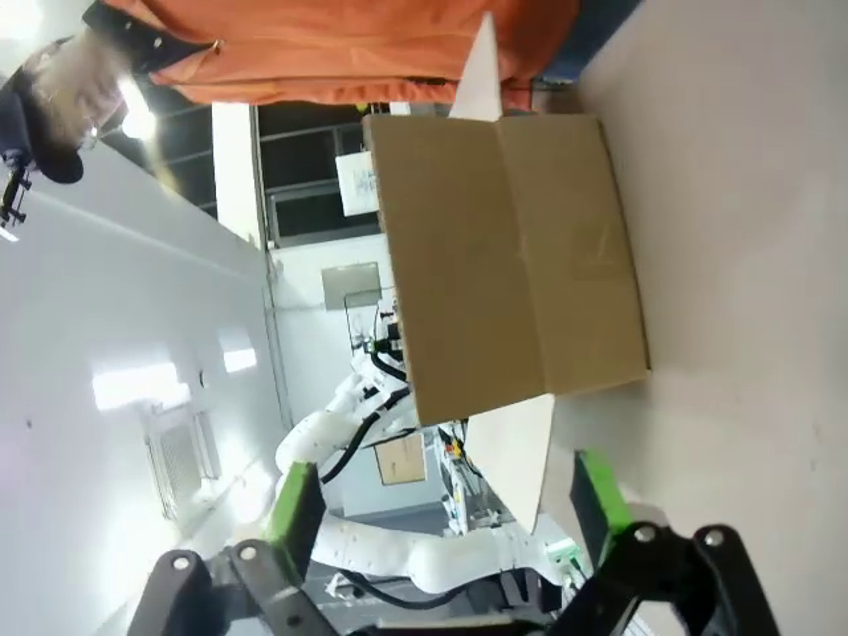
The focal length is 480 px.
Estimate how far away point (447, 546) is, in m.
0.94
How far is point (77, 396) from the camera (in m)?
1.87
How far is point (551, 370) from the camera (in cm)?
38.8
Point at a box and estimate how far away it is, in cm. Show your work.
Location: (501, 211)
Opposite edges: (485, 122), (535, 396)
Span in pixels = sqrt((535 - 485)^2 + (396 - 122)^2) = 279 px
Actual span ≈ 23.8 cm
Depth = focal length * actual span / span in pixels = 480 * 23.8 / 279 = 40.9 cm
